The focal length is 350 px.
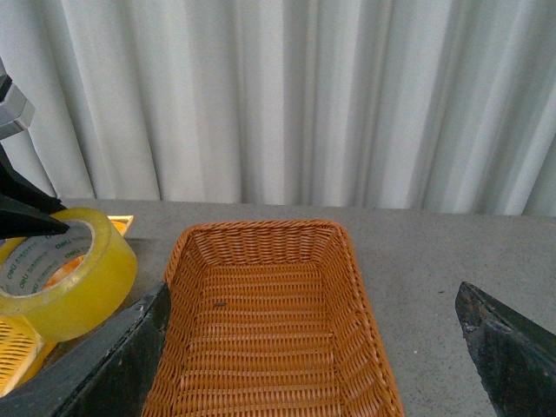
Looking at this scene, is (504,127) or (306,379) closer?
(306,379)

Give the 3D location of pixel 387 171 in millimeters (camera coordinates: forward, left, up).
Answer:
(695, -218, 83)

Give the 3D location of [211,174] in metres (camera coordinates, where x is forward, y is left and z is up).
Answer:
(0.697, 0.135, 0.077)

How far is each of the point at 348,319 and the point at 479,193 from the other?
47.3 cm

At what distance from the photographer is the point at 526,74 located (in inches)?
22.98

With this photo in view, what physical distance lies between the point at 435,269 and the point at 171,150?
1.737ft

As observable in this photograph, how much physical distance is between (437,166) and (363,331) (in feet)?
1.514

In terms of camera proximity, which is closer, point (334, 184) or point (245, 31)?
point (245, 31)

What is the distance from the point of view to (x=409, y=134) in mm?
641

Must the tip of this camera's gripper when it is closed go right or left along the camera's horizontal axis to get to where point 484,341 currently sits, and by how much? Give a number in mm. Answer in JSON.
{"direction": "right", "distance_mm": 43}

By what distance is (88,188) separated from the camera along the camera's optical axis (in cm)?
74.4

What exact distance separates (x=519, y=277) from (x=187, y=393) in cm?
50.4

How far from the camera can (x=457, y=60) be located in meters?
0.596

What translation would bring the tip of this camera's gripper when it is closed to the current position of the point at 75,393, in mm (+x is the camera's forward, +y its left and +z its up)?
(-39, 44, -10)

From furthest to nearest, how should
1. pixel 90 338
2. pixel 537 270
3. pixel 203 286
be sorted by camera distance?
1. pixel 537 270
2. pixel 203 286
3. pixel 90 338

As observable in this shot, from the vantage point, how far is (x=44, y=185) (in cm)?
73.1

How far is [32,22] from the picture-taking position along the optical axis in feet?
1.848

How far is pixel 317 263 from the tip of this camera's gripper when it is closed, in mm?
440

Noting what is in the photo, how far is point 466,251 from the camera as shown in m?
0.585

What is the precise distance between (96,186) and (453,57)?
74.5cm

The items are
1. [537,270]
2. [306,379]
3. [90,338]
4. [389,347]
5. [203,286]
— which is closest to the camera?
[90,338]

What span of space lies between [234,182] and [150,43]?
29.1 cm

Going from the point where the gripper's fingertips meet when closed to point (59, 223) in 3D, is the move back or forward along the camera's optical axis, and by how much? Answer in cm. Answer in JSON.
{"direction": "forward", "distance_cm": 18.1}

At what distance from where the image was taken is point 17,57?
57.4cm

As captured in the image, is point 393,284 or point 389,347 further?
point 393,284

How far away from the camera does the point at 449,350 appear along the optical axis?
1.353ft

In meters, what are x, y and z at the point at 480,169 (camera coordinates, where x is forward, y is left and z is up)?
(0.658, -0.387, 0.082)
